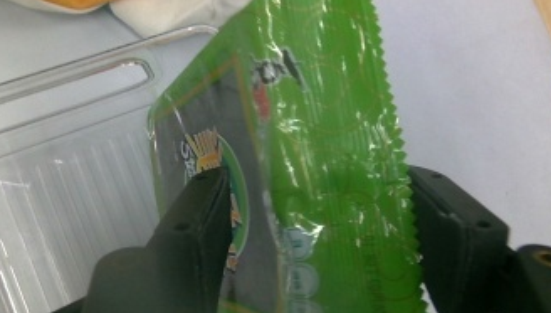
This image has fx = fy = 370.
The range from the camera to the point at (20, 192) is 20.5 cm.
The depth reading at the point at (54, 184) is 20.7 cm.
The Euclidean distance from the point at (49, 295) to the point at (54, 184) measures 6.1 cm.
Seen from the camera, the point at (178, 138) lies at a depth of 16.4 cm.
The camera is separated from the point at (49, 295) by 19.9 cm.
